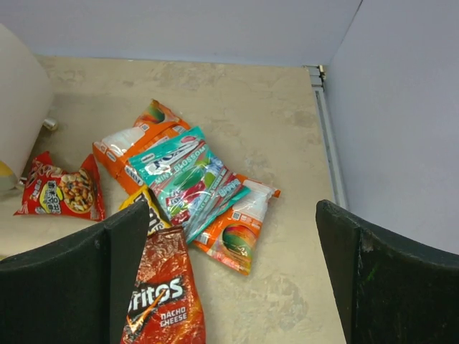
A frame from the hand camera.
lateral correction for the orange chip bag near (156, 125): left
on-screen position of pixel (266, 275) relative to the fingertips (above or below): below
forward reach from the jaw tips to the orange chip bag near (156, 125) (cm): 31.2
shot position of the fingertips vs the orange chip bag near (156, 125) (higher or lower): lower
